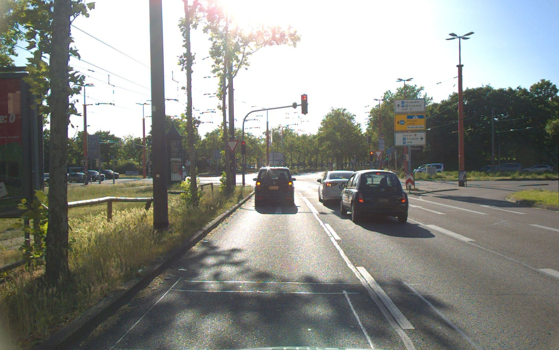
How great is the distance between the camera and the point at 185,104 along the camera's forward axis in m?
14.9

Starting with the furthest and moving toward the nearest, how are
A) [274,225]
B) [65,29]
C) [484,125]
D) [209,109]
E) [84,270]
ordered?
[484,125] → [209,109] → [274,225] → [84,270] → [65,29]

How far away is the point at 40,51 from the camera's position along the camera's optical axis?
18.2ft

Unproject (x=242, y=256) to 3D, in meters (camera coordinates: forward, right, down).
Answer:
(8.35, -0.74, 1.43)

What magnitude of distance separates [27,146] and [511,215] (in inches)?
573

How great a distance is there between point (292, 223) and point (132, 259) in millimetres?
7261

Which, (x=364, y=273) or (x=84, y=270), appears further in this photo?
(x=364, y=273)

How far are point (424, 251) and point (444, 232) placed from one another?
2.94 metres

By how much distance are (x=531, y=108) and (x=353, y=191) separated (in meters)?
69.0

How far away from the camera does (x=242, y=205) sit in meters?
20.0

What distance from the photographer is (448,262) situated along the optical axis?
8.00 m

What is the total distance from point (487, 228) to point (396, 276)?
21.6 feet

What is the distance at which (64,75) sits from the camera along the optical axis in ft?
17.7

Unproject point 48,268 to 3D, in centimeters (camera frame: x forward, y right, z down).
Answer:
(631, -316, 123)

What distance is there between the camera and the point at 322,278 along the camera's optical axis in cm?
673

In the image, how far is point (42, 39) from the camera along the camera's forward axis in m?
5.11

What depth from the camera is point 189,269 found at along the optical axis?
7254 mm

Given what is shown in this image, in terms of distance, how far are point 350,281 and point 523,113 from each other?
7577 cm

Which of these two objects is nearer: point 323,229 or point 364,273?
point 364,273

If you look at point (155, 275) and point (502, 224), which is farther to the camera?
point (502, 224)

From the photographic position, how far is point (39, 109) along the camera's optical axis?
214 inches

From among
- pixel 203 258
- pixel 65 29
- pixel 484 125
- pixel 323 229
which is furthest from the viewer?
pixel 484 125

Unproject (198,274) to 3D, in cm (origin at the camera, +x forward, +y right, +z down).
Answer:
(691, -125, 143)
